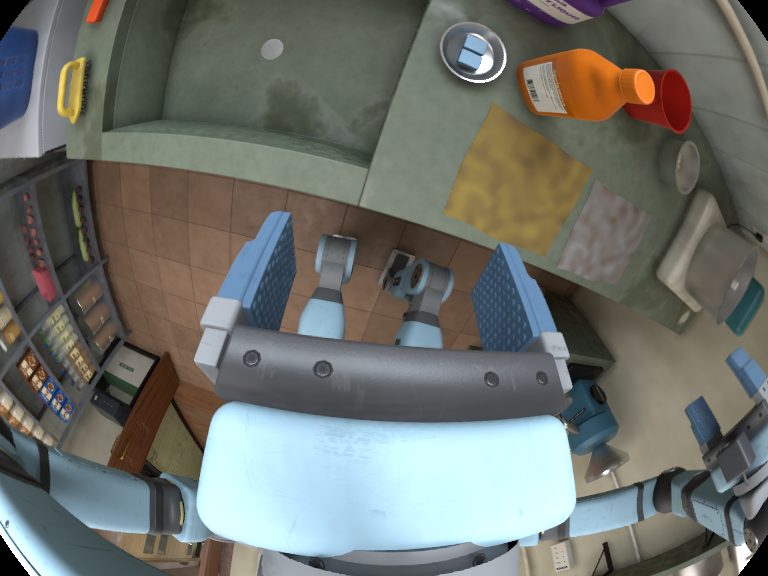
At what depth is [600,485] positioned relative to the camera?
0.891 meters

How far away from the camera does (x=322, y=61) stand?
1.592ft

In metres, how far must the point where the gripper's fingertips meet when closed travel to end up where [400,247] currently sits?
1.285

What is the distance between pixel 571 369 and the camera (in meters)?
1.058

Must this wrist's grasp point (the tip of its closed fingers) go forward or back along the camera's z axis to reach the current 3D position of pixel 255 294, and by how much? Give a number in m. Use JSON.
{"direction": "back", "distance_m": 0.050}

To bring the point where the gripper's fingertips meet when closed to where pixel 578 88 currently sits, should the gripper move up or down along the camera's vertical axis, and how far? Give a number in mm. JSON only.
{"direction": "up", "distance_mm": 223}

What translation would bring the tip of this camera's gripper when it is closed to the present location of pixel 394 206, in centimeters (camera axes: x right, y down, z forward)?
(1.4, -12.8, 33.8)

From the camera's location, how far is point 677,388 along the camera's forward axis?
2.273 ft

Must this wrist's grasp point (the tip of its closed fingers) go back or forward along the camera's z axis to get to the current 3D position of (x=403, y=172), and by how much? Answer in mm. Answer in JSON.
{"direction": "forward", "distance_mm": 303}

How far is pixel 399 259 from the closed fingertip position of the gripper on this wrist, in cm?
128.0

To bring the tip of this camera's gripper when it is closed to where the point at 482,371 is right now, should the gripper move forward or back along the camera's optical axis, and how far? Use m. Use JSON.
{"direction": "back", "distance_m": 0.063}

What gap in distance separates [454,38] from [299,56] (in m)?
0.394

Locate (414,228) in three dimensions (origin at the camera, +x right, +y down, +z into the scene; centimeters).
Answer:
(15.1, -29.5, 133.8)

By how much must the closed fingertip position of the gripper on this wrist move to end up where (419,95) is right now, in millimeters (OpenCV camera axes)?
(52, -289, 228)

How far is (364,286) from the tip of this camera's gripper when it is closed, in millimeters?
1406

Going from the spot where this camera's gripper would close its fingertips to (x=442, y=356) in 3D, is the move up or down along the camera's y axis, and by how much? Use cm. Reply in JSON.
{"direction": "down", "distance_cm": 3.3}

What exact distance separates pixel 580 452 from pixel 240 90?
1847mm

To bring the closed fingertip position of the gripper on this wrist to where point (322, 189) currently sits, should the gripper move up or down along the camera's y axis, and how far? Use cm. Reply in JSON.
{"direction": "up", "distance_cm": 15.5}

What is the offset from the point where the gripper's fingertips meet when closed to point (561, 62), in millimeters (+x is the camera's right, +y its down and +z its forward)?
(216, -265, 77)

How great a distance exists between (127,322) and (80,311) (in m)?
0.606
